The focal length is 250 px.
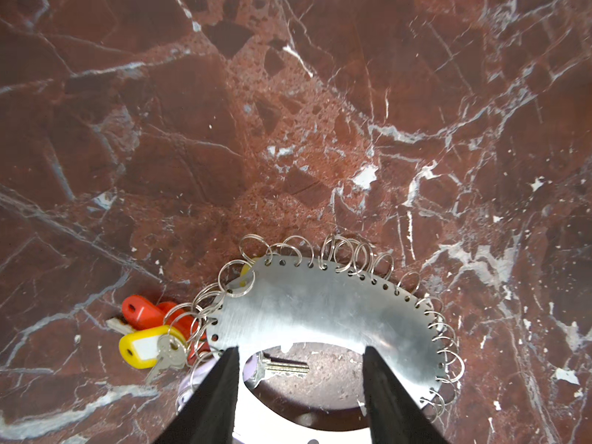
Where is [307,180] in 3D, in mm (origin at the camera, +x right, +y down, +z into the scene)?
(8, -28, 177)

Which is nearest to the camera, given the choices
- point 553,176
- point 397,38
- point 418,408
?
point 418,408

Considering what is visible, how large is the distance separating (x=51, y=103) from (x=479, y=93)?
30.4 cm

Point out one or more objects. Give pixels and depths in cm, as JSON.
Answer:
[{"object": "bare silver key", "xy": [280, 369], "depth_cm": 17.1}, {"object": "yellow tag", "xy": [143, 346], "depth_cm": 14.8}]

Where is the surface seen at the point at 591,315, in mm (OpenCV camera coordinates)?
(264, 78, 218)

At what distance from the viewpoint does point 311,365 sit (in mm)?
177

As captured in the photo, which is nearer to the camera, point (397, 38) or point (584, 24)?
point (397, 38)

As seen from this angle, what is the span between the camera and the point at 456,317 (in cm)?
19.5

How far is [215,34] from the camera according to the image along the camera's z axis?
0.168 metres

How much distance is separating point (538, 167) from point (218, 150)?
0.868 feet

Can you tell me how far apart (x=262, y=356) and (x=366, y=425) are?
0.284 ft

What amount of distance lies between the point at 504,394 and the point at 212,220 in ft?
0.871

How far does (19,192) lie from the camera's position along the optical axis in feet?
0.488

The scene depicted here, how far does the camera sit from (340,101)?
0.596 ft

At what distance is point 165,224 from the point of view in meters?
0.162

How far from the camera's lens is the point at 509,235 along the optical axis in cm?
20.5

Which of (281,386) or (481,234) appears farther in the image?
(481,234)

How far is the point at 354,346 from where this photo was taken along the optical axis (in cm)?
17.2
